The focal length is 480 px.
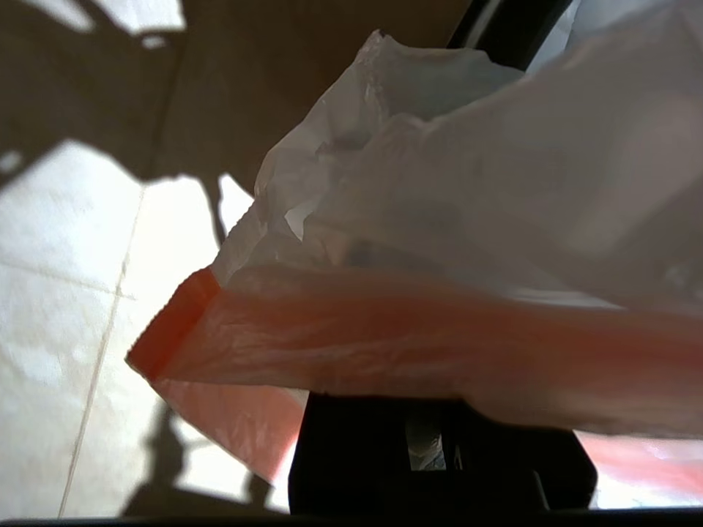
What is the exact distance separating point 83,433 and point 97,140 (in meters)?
0.270

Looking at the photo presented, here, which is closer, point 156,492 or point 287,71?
point 287,71

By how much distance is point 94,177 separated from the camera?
1.095 feet

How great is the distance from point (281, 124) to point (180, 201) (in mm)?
93

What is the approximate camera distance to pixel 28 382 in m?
0.400

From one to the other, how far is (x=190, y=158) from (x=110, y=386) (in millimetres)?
218

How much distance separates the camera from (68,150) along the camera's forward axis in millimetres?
324

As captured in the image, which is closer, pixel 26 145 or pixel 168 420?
pixel 26 145

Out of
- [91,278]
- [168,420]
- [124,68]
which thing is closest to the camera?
[124,68]

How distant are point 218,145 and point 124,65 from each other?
0.073m

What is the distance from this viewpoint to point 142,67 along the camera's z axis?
0.308 m

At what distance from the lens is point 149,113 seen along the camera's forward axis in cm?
32.0

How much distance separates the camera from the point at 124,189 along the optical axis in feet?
1.115

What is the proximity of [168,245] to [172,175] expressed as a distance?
0.055m

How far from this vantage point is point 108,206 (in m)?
0.344

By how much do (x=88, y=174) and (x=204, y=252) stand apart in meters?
0.094

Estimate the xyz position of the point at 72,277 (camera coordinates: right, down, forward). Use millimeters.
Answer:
(-212, 11, 364)

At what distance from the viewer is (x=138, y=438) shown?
442 mm

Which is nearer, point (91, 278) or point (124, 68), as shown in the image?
point (124, 68)

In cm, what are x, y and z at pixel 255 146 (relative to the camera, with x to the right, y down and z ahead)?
(-6.8, -8.3, 33.8)

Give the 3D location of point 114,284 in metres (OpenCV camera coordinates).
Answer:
(-0.184, 0.016, 0.371)

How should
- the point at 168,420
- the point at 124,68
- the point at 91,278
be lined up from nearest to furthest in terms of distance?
the point at 124,68
the point at 91,278
the point at 168,420

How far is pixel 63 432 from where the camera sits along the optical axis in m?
0.429
